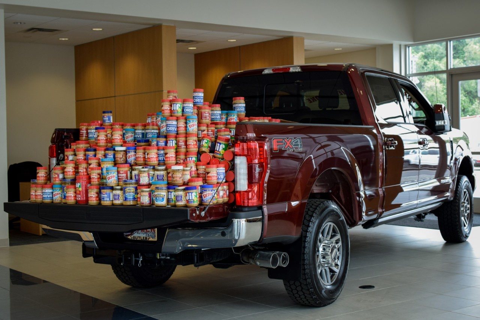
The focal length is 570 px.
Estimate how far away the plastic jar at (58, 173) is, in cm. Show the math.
Opposite edges: (57, 165), (57, 183)
Actual size: about 12.3 cm
Size in pixels = 183 - 165 = 18 px
Distance = focal length * actual size / size in pixels = 570 * 12.3 / 18 = 389.5 cm
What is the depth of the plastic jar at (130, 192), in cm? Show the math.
Opposite edges: (130, 179), (130, 205)
Actual size: about 15.8 cm
Size in pixels = 205 - 179 = 26 px
Distance = focal length * actual size / size in pixels = 570 * 15.8 / 26 = 346.4 cm
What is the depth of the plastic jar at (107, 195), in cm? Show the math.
Opposite edges: (106, 186), (106, 205)
Actual size: about 12.1 cm
Size in pixels = 205 - 186 = 19 px
Distance = focal length * actual size / size in pixels = 570 * 12.1 / 19 = 363.0 cm
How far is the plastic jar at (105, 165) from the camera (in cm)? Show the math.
Opposite edges: (105, 158), (105, 179)
Actual size: about 13.7 cm
Size in pixels = 179 - 158 = 21 px
Distance = focal length * actual size / size in pixels = 570 * 13.7 / 21 = 371.9 cm
